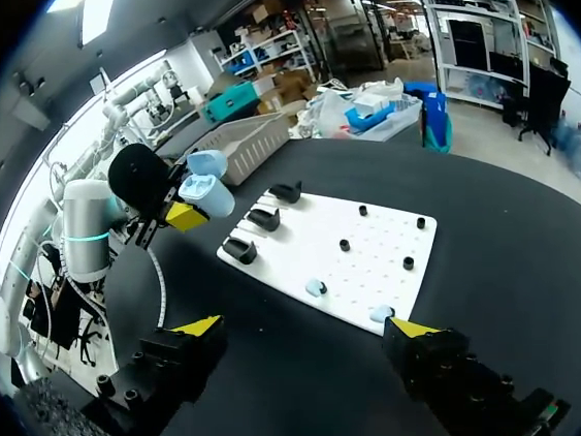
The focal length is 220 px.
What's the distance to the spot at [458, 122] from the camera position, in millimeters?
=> about 1673 millimeters
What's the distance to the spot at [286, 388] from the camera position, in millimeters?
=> about 174 millimeters
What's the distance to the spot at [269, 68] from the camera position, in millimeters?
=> about 3260 millimeters
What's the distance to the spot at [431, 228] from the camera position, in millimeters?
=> about 227 millimeters
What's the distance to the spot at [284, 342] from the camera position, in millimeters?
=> about 213 millimeters
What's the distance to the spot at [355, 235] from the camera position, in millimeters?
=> about 268 millimeters
